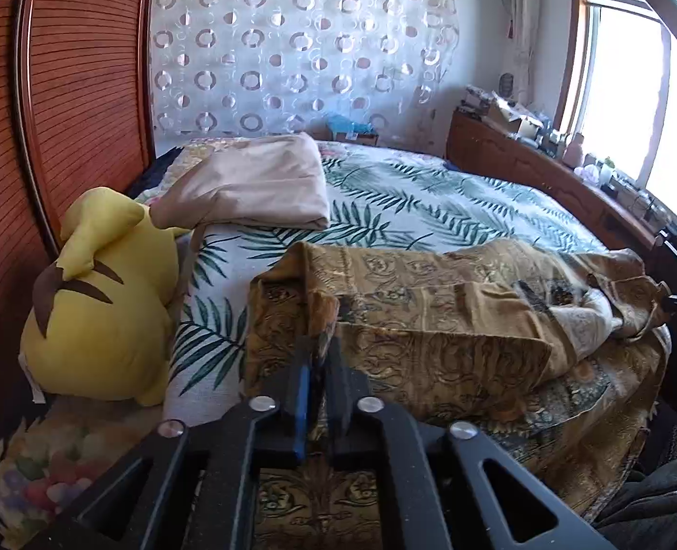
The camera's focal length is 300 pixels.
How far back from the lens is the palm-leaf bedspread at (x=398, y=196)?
The palm-leaf bedspread at (x=398, y=196) has a depth from the camera of 35.4 cm.
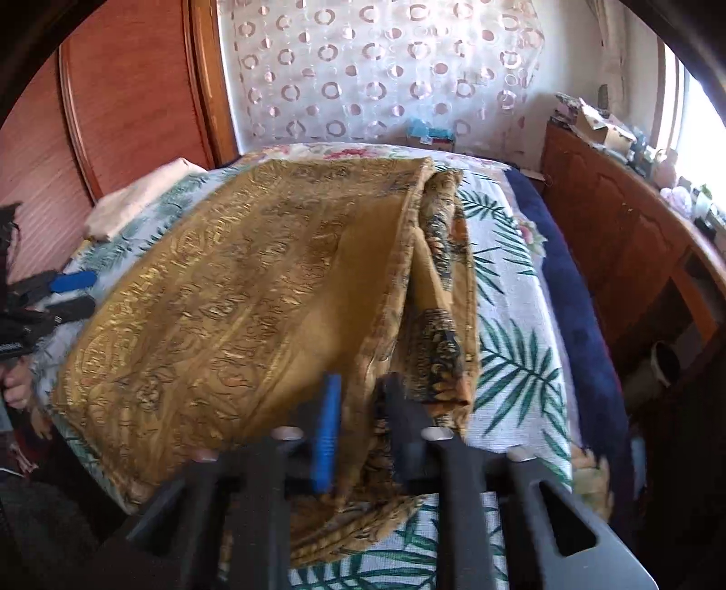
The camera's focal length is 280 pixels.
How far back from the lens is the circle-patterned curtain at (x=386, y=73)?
The circle-patterned curtain at (x=386, y=73) has a depth from the camera of 133.0 cm.
